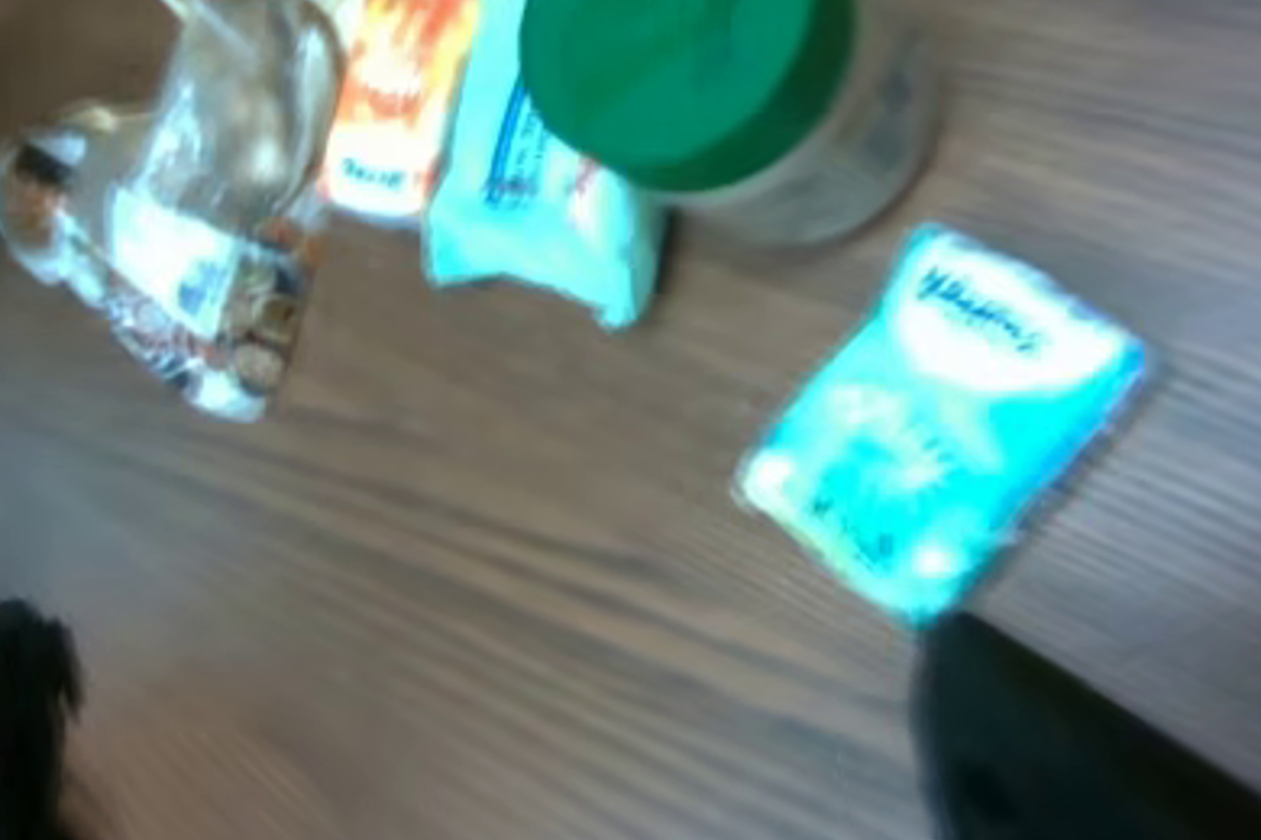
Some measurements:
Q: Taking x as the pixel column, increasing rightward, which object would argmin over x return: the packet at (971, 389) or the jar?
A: The jar.
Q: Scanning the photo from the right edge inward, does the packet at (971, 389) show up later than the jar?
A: No.
